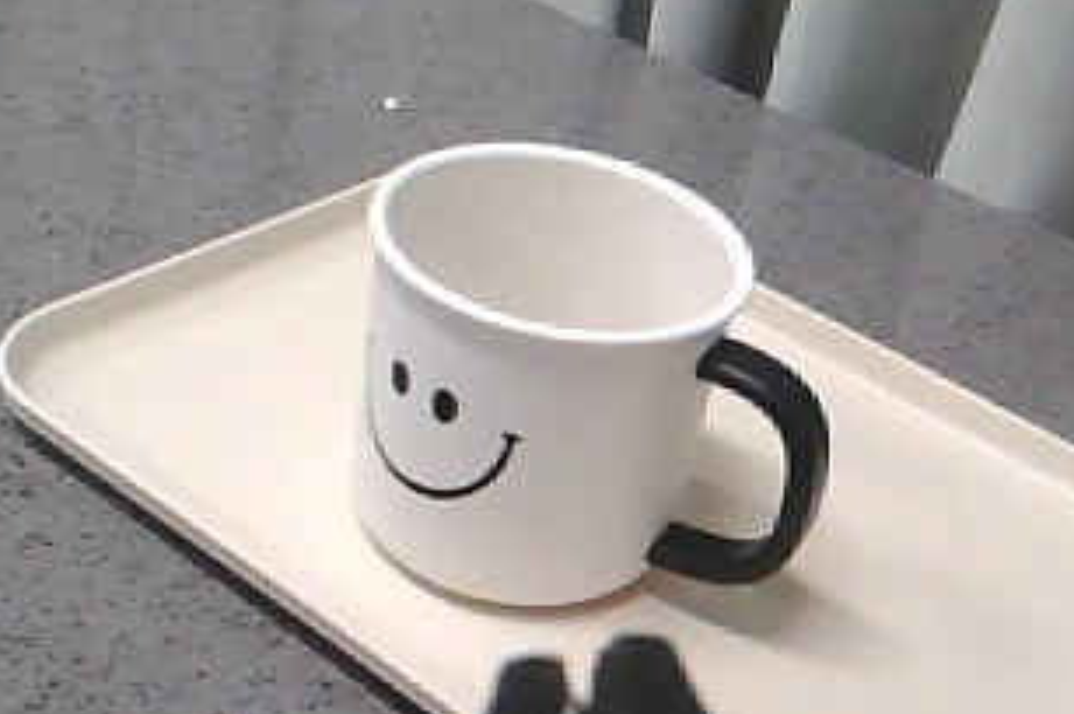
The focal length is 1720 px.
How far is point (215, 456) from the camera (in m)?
0.460
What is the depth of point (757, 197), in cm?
65.7
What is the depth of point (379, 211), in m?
0.406
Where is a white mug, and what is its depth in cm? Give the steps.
Location: (557, 285)
Opposite edges: (591, 155), (591, 596)
Size in the image = 596 - 155 = 441 px
Physical size ≈ 11.5 cm
Depth = focal length · physical size / size in the image = 1720 · 11.5 / 441 = 44.9 cm
